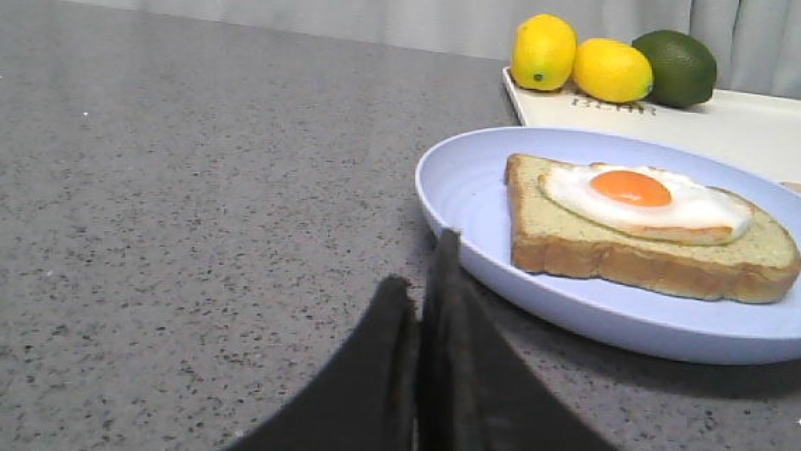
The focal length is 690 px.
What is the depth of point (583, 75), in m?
0.643
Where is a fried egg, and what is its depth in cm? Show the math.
Pixel: (642, 224)
Opposite edges: (540, 182), (750, 222)
Apparent size = √((750 − 540)² + (222 − 182)²) = 214 px
True size ≈ 10.3 cm
Depth = focal length × true size / apparent size = 690 × 10.3 / 214 = 33.2 cm
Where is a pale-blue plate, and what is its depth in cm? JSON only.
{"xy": [466, 196], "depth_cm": 38.2}
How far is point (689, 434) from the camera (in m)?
0.242
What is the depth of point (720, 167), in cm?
42.5
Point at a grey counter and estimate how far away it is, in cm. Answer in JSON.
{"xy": [193, 189], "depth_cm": 37.1}
